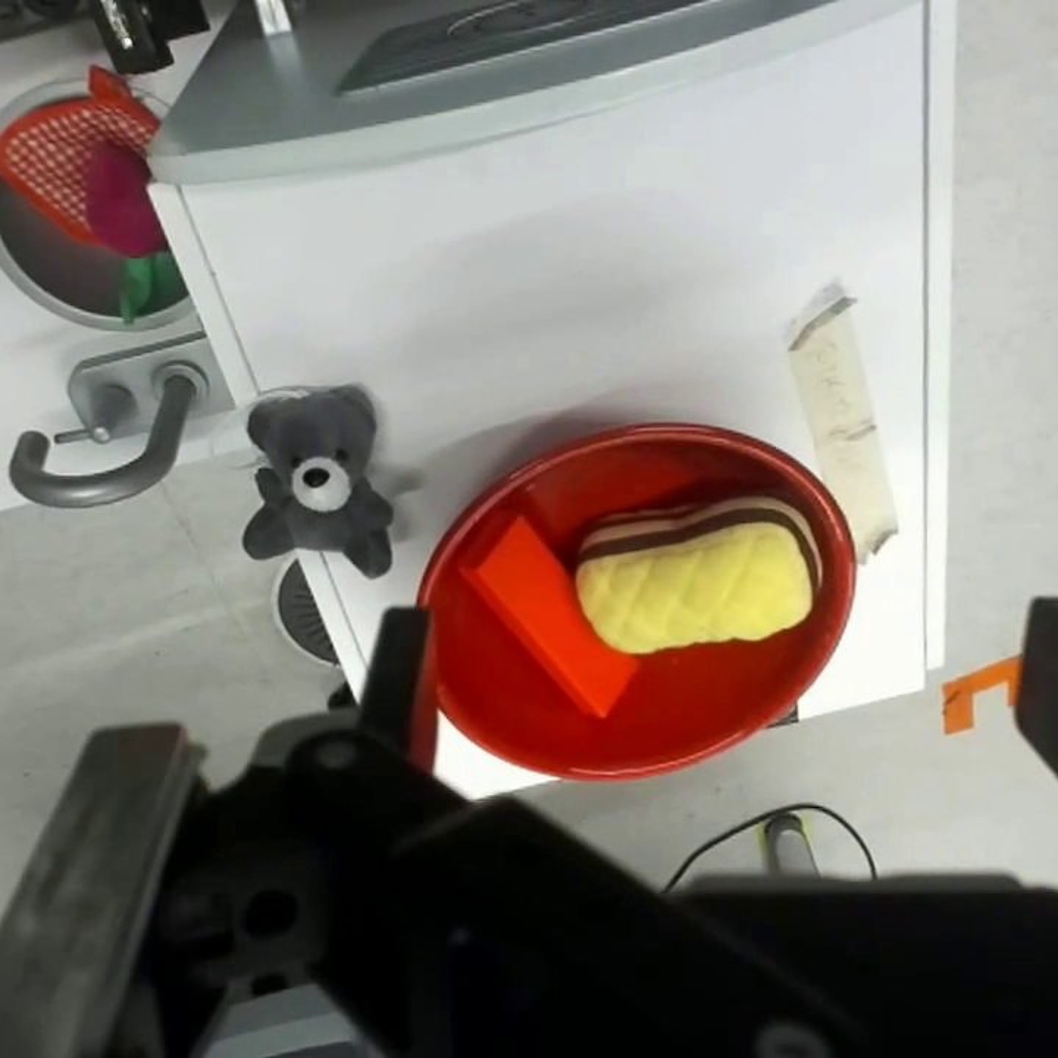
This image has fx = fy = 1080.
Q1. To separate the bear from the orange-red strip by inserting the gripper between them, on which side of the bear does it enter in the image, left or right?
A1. right

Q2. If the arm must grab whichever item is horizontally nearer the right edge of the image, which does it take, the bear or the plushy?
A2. the plushy

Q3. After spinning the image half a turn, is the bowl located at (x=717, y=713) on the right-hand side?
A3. no

